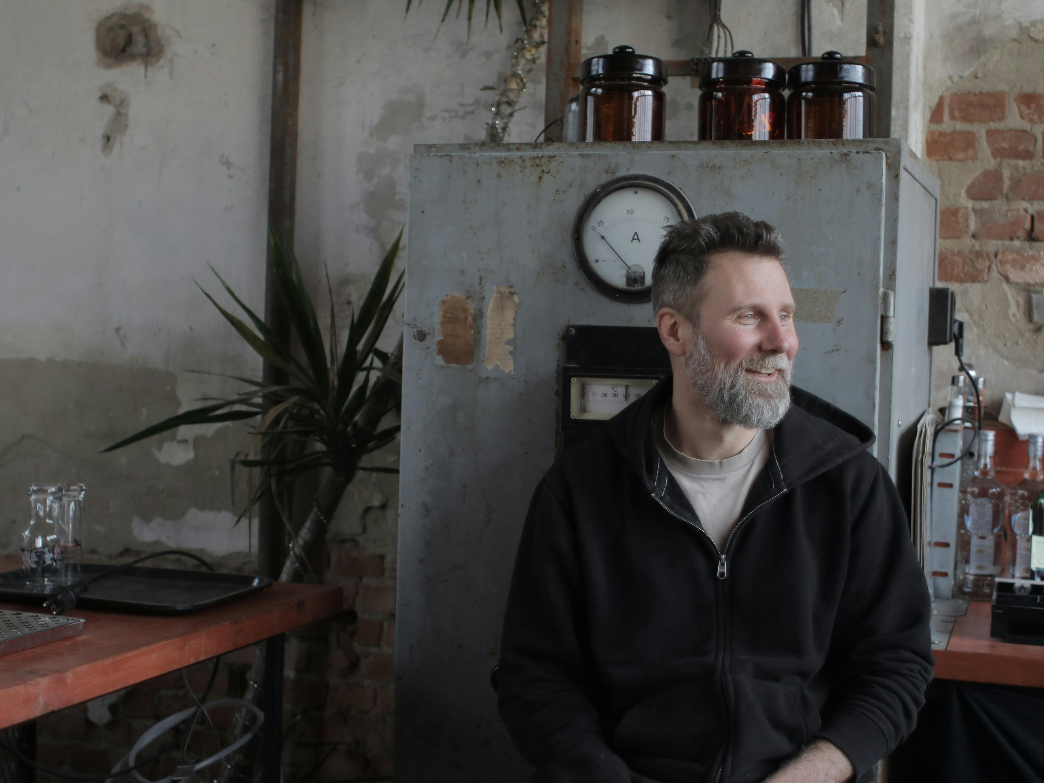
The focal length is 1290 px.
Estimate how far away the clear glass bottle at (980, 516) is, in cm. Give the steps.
Edges: (985, 430), (977, 600)
Real size ~ 36.2 cm
Size in pixels = sqrt((985 - 977)**2 + (600 - 430)**2) = 170 px
Depth = focal length * real size / size in pixels = 1290 * 36.2 / 170 = 274.7 cm
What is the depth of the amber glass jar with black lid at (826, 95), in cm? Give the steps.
Edges: (831, 51), (831, 138)
Real size ~ 15.3 cm
Size in pixels = 138 - 51 = 87 px
Depth = focal length * real size / size in pixels = 1290 * 15.3 / 87 = 226.9 cm
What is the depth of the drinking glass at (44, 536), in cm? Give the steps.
Edges: (49, 484), (39, 589)
Real size ~ 17.2 cm
Size in pixels = sqrt((49 - 39)**2 + (589 - 484)**2) = 105 px
Depth = focal length * real size / size in pixels = 1290 * 17.2 / 105 = 211.3 cm
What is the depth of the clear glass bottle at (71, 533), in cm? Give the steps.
Edges: (74, 484), (67, 585)
Real size ~ 16.5 cm
Size in pixels = sqrt((74 - 67)**2 + (585 - 484)**2) = 101 px
Depth = focal length * real size / size in pixels = 1290 * 16.5 / 101 = 210.7 cm
